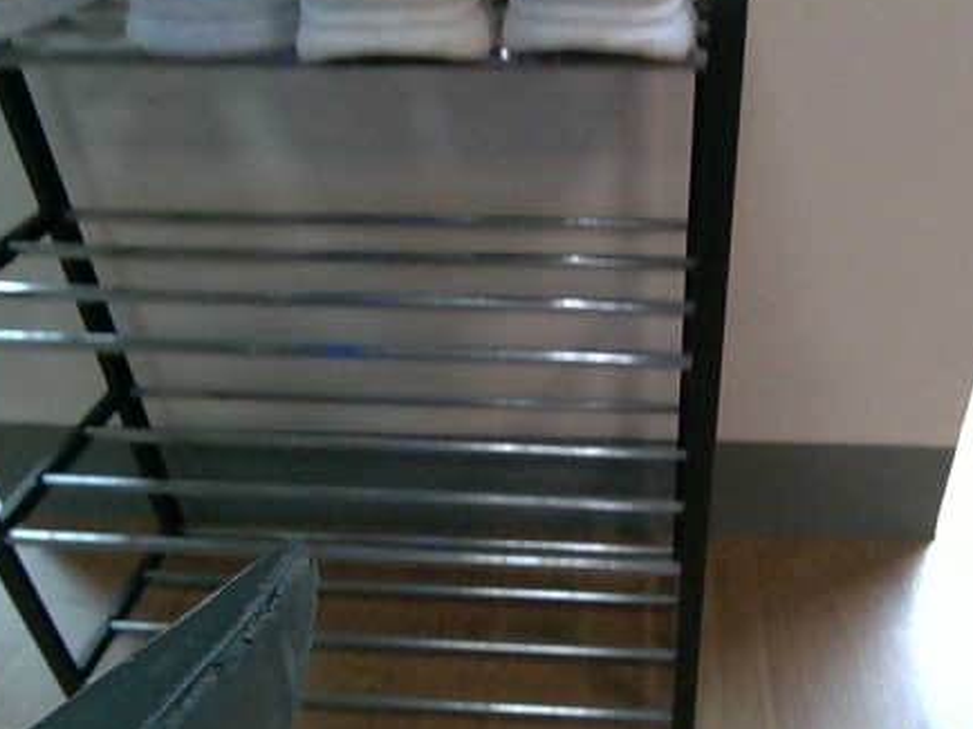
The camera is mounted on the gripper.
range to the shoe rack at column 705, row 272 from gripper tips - 0.391 m
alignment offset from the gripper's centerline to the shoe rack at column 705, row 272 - right 0.039 m, down 0.125 m
